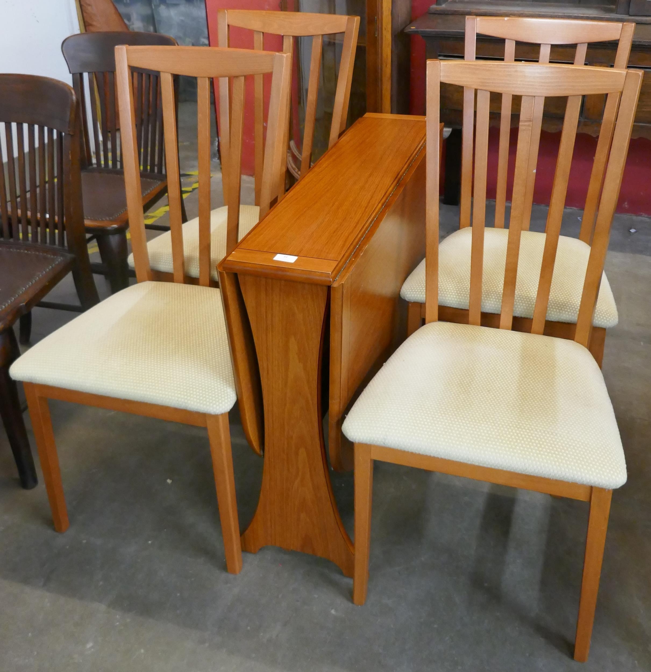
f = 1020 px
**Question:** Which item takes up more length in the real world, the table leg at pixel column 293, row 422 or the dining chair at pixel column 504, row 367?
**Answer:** It'd be the dining chair.

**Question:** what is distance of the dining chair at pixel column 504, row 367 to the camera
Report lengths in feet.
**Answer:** 6.7 feet, roughly.

